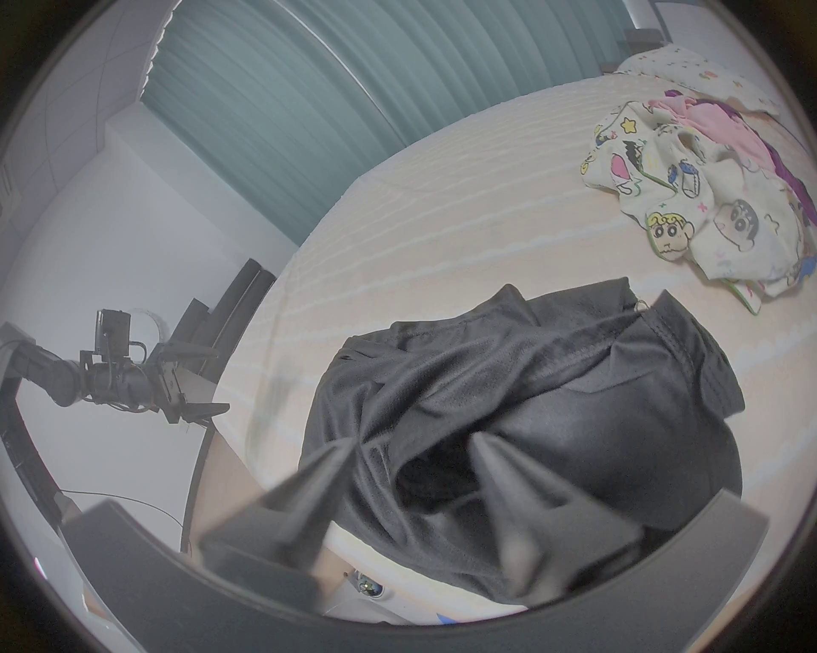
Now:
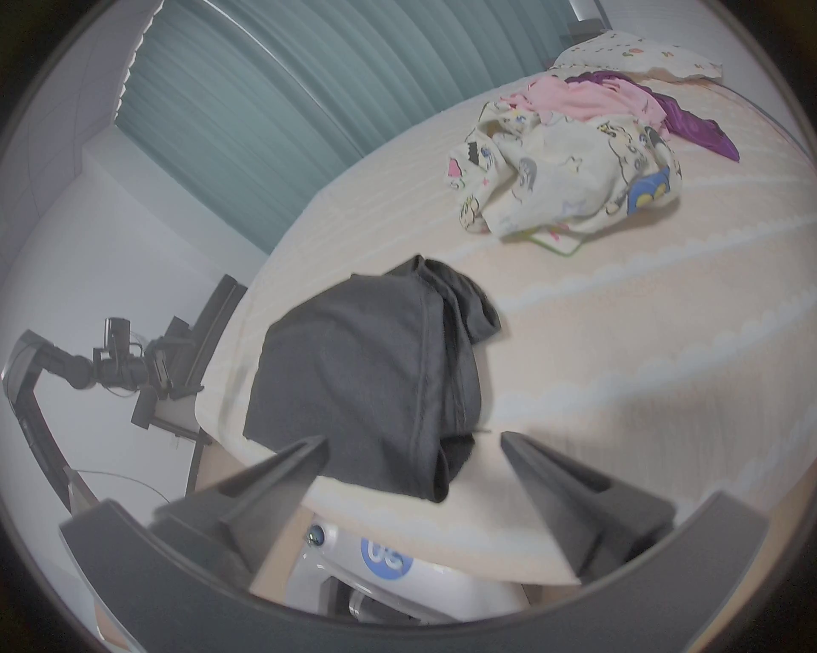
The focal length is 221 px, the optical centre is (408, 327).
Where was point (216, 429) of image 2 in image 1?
[243, 450]
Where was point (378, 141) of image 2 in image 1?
[424, 131]
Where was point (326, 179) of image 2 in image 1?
[365, 167]
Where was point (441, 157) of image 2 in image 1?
[547, 148]
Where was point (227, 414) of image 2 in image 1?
[258, 438]
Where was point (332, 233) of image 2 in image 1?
[403, 219]
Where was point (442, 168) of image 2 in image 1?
[560, 161]
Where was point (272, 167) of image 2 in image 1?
[308, 150]
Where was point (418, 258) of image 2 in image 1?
[623, 282]
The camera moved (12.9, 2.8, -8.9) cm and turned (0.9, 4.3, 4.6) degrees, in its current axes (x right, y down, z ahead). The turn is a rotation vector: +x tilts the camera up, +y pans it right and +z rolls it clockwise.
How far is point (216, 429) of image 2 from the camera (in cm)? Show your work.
Same point in image 1: (243, 450)
Lens distortion: too large to triangulate
Estimated depth ≈ 37.6 cm
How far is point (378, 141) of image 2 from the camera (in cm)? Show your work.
Same point in image 1: (424, 131)
Lens distortion: too large to triangulate
Estimated depth ≈ 122.9 cm
